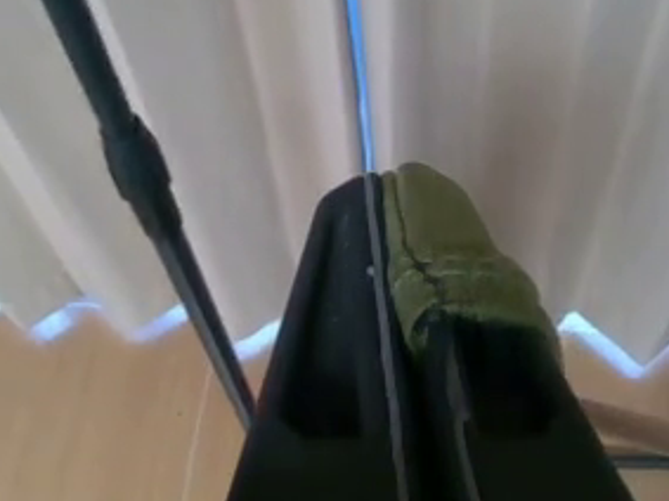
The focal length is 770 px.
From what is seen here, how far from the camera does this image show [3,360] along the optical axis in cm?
137.6

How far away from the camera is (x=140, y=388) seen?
132.0cm

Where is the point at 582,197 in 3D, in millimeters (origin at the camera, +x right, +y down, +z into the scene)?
(277, -62, 867)

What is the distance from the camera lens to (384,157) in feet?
2.611

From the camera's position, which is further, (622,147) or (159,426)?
(159,426)

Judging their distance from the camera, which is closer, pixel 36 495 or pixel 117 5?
pixel 117 5

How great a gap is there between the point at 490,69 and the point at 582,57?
106 millimetres

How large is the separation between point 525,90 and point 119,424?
89.4 centimetres

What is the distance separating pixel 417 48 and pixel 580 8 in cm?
14.1

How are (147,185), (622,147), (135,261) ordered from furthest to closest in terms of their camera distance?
1. (135,261)
2. (622,147)
3. (147,185)

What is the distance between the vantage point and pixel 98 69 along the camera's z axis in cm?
37.3

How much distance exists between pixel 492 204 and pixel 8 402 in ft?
3.017

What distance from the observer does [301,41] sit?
2.307 ft

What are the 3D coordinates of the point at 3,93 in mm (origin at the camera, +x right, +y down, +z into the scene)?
(-354, -169, 812)

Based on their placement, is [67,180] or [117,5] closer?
[117,5]

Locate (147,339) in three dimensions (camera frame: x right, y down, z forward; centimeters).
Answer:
(-33.2, 15.4, 136.3)

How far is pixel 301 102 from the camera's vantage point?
792 mm

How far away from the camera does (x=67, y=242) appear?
3.642ft

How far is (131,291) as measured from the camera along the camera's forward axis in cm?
121.8

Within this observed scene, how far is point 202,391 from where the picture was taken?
4.273 feet

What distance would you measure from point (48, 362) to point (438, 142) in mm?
880

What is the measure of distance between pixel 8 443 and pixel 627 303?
1.015 meters

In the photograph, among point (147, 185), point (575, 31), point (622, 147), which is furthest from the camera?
point (622, 147)
